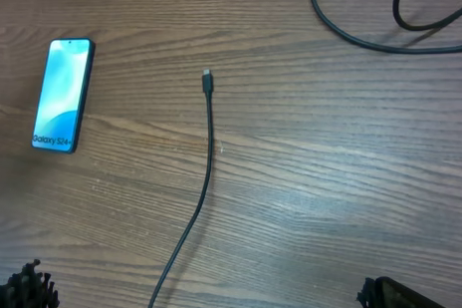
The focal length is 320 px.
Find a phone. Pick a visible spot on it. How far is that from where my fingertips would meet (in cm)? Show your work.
Where the fingertips would meet: at (213, 292), depth ≈ 9.5 cm
Phone: at (70, 57), depth ≈ 44.4 cm
Forward = object depth - fingertip depth = 44.4 - 9.5 = 34.9 cm
Right of the fingertips ≈ -19.8 cm
Down from the fingertips ≈ -19.5 cm
Distance = sqrt(forward^2 + right^2 + down^2) = sqrt(34.9^2 + (-19.8)^2 + (-19.5)^2) = 44.6 cm
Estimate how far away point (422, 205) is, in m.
0.30
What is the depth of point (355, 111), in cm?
32.4
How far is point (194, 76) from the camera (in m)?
0.39
